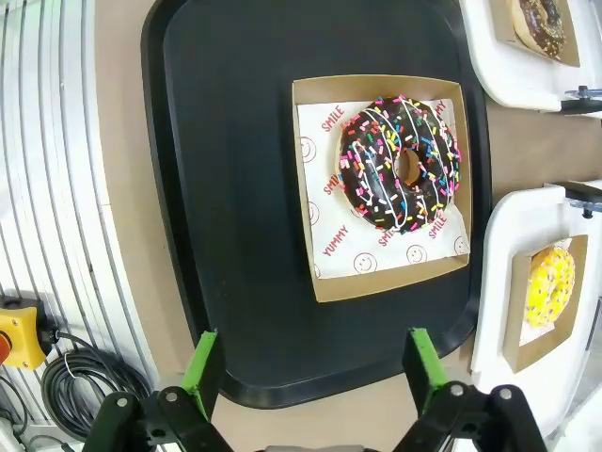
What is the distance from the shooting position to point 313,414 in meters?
0.288

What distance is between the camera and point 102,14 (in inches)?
6.94

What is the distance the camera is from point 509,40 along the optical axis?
0.235 m

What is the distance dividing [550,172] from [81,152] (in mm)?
526

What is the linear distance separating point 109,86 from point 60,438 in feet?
1.590

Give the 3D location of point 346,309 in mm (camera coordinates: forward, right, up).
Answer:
(271, 37, -62)

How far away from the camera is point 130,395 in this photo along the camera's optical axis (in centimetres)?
8.8

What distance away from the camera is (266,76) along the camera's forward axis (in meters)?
0.218

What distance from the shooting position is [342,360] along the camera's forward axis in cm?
28.1

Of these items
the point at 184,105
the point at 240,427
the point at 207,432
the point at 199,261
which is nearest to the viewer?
the point at 207,432

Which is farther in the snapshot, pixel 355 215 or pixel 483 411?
pixel 355 215

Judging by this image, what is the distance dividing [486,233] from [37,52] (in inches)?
20.02

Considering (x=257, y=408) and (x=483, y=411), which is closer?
(x=483, y=411)

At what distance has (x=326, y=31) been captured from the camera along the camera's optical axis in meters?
0.220

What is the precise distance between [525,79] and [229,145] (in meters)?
0.284

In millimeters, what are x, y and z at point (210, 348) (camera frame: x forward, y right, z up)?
(120, -35, -44)

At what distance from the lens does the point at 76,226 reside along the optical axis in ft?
1.082

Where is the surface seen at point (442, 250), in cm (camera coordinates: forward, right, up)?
(25.8, 11.4, -1.3)

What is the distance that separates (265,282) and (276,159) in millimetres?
90

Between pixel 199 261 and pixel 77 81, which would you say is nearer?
pixel 199 261

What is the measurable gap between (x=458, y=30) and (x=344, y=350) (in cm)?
29.8

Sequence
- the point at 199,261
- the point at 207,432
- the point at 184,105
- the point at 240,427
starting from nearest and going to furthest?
1. the point at 207,432
2. the point at 184,105
3. the point at 199,261
4. the point at 240,427

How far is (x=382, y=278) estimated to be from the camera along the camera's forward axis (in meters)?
0.255
